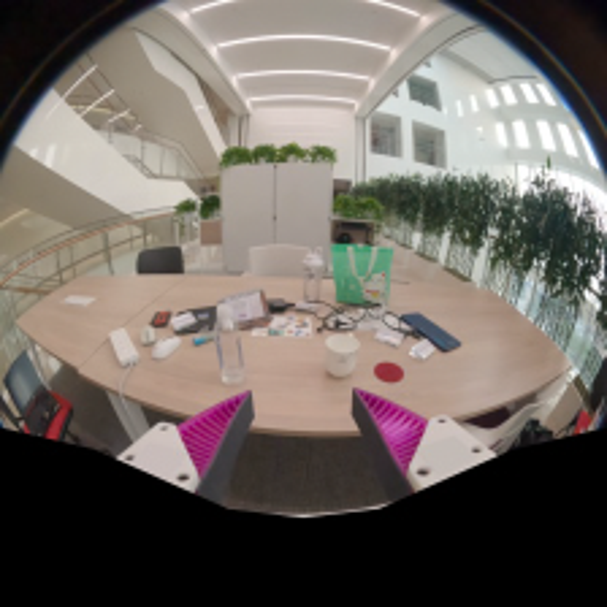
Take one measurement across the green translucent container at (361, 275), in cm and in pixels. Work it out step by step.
Real size ≈ 24.0 cm
Edges: (334, 275), (388, 275)
Size in the image = 388 − 334 = 54 px
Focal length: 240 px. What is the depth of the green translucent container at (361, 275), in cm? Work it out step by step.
Depth = focal length × real size / size in the image = 240 × 24.0 / 54 = 106.7 cm
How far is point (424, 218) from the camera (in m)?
3.579
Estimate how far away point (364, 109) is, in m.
5.936
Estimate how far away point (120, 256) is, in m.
3.197
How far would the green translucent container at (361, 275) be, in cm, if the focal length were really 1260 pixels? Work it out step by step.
Depth = focal length × real size / size in the image = 1260 × 24.0 / 54 = 560.0 cm
